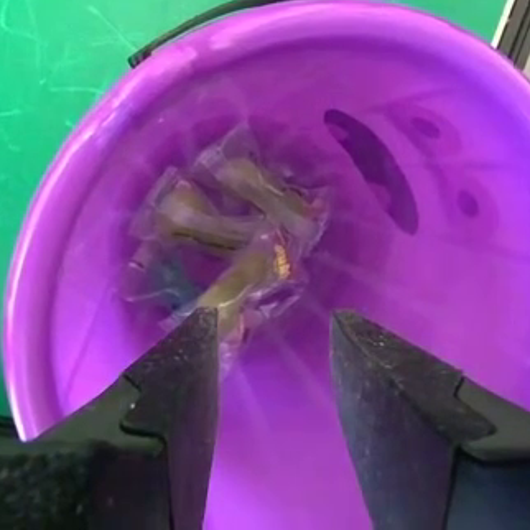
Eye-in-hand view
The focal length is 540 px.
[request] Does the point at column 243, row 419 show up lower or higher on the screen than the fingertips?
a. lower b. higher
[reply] a
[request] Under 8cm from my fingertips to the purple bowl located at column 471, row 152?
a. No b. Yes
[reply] a
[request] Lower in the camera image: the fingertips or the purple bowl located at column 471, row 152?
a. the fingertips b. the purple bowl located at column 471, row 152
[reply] a
